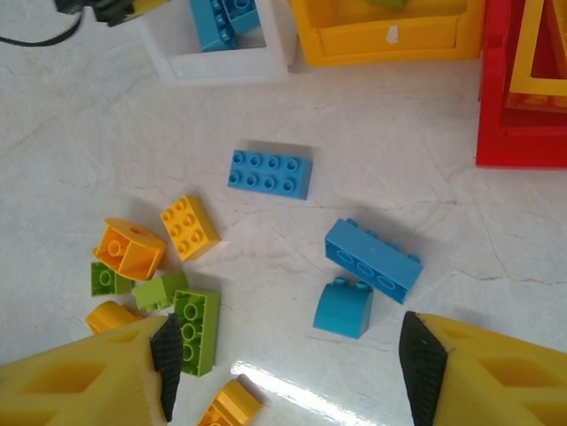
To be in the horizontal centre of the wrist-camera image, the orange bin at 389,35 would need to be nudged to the left.
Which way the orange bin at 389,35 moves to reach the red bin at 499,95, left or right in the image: right.
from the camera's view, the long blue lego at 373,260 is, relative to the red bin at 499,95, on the left.
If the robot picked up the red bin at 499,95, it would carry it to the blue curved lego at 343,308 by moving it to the left in the frame.
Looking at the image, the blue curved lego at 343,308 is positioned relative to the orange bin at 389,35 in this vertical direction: down.
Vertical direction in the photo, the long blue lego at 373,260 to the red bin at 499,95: up.
